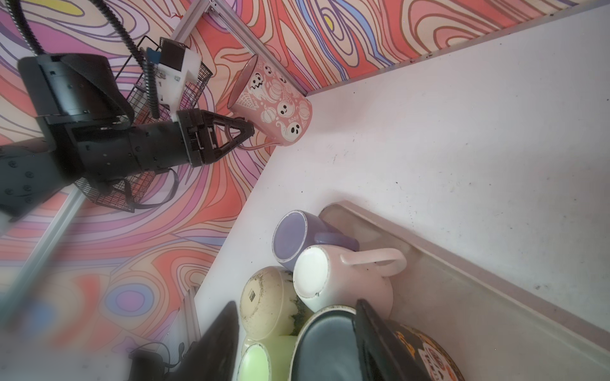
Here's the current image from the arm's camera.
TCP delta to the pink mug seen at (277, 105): left by 1.9 cm, up by 4.9 cm and forward by 27.5 cm
